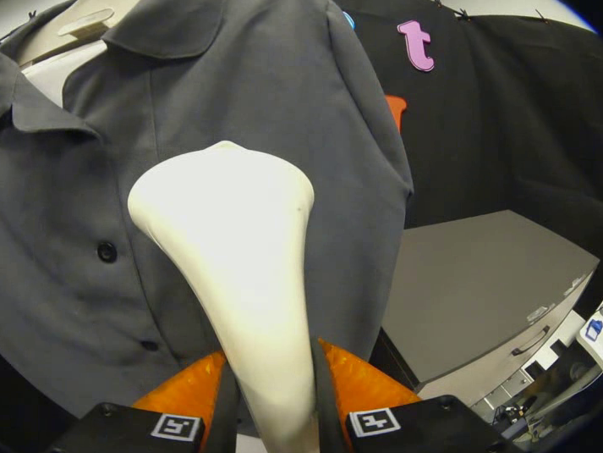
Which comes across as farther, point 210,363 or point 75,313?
point 75,313

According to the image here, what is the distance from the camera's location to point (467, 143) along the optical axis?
107.4 centimetres

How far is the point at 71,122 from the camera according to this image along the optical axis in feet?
0.359

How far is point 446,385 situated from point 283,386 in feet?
0.828

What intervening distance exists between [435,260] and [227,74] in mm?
388

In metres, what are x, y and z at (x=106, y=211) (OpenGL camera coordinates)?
(-0.124, 0.012, -0.145)

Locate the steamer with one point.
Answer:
[234,256]

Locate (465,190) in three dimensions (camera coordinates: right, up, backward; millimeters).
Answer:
(800, 204, -1166)

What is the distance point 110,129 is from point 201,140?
61 millimetres

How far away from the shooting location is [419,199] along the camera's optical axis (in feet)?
3.686

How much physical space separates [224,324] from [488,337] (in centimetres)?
28.6

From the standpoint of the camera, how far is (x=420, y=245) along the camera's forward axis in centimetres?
43.8

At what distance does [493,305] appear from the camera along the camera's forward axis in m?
0.276

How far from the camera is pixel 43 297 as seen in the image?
0.451ft

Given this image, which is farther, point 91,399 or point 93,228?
point 91,399

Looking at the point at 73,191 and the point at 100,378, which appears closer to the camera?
the point at 73,191

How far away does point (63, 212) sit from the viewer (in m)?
0.132

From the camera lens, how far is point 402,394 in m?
0.079
